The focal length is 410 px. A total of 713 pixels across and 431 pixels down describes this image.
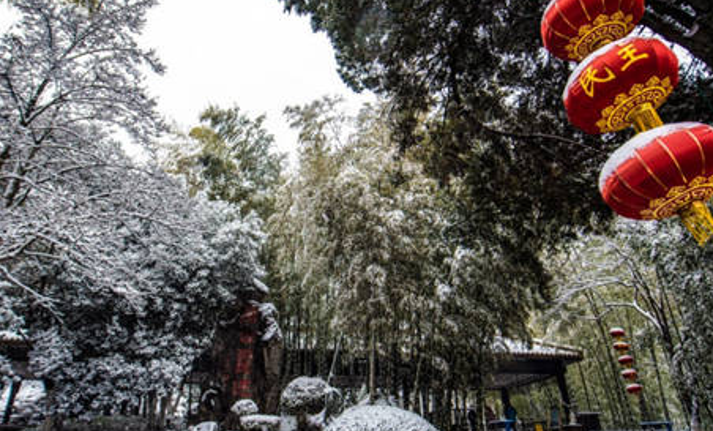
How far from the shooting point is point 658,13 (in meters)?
4.34

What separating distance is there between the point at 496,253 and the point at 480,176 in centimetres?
163

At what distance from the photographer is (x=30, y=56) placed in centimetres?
552

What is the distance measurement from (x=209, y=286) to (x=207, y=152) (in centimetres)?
442

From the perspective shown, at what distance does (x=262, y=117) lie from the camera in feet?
42.9

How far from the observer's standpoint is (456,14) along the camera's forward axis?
193 inches

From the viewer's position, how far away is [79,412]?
8.19 meters

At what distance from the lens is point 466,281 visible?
831cm

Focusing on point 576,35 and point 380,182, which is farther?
point 380,182

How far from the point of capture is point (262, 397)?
30.8 ft

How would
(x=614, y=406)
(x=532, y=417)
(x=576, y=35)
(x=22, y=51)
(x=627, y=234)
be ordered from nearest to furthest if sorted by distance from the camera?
(x=576, y=35) < (x=22, y=51) < (x=627, y=234) < (x=614, y=406) < (x=532, y=417)

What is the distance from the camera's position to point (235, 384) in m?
9.17

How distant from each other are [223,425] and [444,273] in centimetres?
544

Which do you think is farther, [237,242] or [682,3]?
[237,242]

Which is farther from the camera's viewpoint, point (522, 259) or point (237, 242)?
point (237, 242)

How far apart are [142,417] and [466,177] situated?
29.6 ft

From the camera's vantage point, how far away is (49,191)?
561 centimetres

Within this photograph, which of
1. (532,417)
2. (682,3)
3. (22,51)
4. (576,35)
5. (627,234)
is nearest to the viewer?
(576,35)

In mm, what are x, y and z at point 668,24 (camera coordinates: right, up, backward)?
(2756, 1701, -3700)

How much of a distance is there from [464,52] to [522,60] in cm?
93

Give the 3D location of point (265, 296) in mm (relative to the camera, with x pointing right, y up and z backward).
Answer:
(-2359, -2054, -10627)

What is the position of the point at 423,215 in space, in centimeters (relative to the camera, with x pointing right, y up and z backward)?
(139, 2, -875)

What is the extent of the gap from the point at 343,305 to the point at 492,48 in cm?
538
